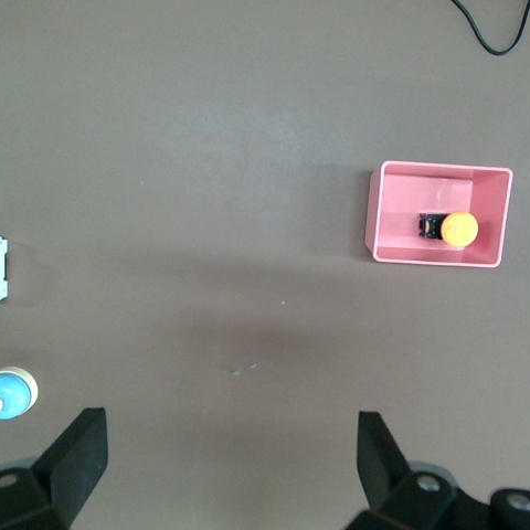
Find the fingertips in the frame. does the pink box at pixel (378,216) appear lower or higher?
In the frame, the pink box at pixel (378,216) appears higher than the fingertips.
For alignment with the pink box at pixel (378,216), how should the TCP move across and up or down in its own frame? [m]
Aligning the claw with the pink box at pixel (378,216) in gripper coordinates takes 0.138m to the right and 0.078m up.
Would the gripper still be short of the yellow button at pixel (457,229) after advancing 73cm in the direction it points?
No
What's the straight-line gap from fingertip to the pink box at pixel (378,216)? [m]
I estimate 0.351m.
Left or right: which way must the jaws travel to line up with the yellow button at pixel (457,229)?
Right, judging by the image.
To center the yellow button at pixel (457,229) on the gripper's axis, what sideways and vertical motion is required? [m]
It's 0.221m to the right and 0.066m up in the gripper's frame.
